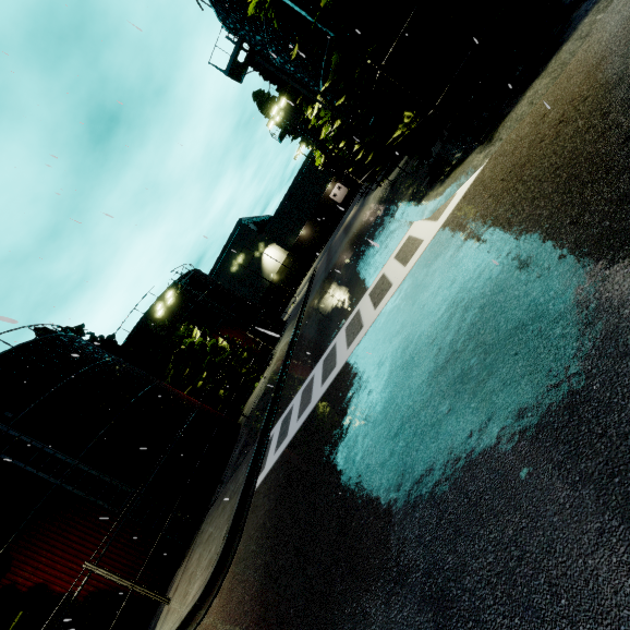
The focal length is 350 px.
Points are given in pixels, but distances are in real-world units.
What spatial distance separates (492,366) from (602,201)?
2149 mm

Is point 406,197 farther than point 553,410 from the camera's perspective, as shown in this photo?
Yes

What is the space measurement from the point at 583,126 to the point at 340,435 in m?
6.41

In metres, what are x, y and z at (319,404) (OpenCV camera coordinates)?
(0.17, 2.40, 9.44)

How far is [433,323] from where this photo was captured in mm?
5814

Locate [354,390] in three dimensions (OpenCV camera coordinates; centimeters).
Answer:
(89, 162, 754)

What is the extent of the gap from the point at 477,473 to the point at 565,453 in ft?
2.87

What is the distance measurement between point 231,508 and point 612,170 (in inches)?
478

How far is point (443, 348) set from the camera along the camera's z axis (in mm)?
5071

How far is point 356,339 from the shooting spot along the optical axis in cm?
961

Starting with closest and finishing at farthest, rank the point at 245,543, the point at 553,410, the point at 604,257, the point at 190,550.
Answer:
the point at 553,410
the point at 604,257
the point at 245,543
the point at 190,550

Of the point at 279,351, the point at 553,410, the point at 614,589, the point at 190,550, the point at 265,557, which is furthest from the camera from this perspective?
the point at 279,351

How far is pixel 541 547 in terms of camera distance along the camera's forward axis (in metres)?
2.40

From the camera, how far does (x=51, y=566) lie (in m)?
13.8

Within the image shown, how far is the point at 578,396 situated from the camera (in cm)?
272

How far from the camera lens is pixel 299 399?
12.2 m

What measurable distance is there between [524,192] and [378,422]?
4.34m

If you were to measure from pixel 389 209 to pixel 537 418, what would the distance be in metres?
15.1

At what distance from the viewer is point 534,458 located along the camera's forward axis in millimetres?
2796

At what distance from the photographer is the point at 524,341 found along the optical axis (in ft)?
11.8

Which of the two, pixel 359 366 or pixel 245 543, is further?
pixel 245 543

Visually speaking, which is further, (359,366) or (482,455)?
(359,366)

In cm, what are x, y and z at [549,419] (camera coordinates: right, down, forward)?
(196, 86, 285)
